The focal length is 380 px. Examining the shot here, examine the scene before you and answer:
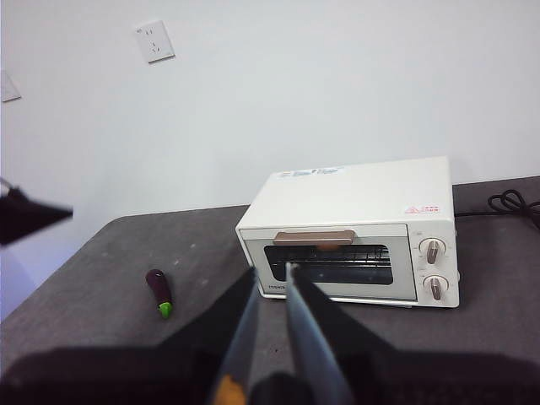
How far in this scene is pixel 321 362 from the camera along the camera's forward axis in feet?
0.275

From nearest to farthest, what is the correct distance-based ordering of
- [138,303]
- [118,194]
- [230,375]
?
[230,375] < [138,303] < [118,194]

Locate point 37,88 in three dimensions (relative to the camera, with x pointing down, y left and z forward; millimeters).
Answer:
(-333, 704, 1124)

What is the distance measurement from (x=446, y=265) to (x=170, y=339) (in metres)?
0.579

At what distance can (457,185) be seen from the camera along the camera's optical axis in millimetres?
980

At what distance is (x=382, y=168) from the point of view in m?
0.725

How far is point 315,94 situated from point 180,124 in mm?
396

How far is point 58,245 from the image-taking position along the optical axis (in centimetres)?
148.6

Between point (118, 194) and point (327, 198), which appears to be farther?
point (118, 194)

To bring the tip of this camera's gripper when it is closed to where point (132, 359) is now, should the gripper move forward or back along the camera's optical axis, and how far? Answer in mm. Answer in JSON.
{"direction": "back", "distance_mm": 78}

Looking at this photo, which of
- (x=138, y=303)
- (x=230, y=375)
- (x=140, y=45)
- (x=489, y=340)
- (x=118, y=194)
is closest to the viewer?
(x=230, y=375)

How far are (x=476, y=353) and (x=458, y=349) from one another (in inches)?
0.96

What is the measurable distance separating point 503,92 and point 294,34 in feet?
1.580

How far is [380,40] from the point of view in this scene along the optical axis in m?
0.843

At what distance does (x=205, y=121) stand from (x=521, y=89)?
765 millimetres

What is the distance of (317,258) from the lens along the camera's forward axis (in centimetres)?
67.0

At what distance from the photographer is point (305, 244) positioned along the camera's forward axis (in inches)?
24.52

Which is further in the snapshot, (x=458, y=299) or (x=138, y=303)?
(x=138, y=303)

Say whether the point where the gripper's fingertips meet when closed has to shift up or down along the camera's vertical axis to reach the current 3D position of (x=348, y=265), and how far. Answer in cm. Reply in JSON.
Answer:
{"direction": "down", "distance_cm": 8.5}

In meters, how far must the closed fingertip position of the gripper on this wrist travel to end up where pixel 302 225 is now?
0.500

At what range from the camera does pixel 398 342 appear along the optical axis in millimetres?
630

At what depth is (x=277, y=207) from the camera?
2.301 feet

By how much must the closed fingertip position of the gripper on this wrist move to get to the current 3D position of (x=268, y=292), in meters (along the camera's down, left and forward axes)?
(0.155, 0.016, 0.622)

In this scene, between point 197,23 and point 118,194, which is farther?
point 118,194

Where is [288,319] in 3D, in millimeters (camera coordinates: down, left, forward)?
(38, -4, 121)

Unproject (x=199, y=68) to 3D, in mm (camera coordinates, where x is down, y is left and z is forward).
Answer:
(-341, 198, 979)

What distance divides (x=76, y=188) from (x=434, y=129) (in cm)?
113.8
